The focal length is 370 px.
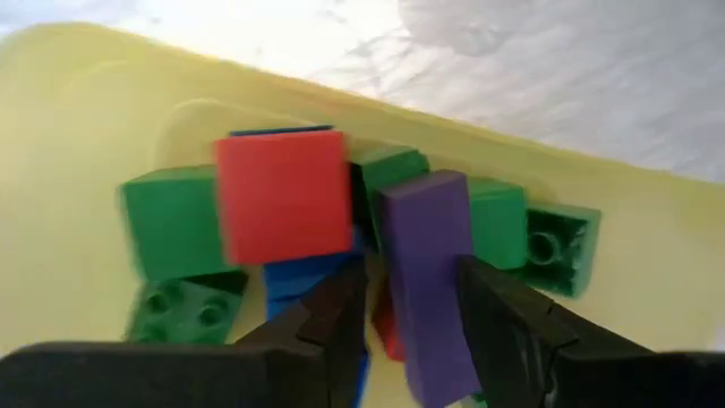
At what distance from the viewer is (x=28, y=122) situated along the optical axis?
120 mm

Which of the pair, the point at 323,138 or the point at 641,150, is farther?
the point at 641,150

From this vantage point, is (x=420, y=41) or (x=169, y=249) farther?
(x=420, y=41)

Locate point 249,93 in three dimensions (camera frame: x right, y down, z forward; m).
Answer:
(-0.042, -0.042, 0.132)

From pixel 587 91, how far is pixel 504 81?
0.134 ft

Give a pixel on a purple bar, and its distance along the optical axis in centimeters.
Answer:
[425,261], 10.9 centimeters

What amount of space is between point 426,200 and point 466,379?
0.061m

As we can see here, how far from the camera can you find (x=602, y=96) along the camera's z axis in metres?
0.161

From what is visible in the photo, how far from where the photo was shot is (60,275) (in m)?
0.133

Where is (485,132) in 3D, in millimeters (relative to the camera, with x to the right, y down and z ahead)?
(50, -32, 154)

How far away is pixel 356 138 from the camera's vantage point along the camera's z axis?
0.471ft

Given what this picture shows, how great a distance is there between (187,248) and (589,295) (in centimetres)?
18.8

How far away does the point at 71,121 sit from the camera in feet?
0.403

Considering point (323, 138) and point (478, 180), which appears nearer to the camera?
point (323, 138)

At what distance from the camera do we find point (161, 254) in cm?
10.9

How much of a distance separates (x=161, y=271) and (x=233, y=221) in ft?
0.122

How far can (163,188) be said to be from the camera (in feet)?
0.346

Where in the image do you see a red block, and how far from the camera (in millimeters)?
(283, 194), 94 millimeters

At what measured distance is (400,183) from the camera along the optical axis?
0.383ft
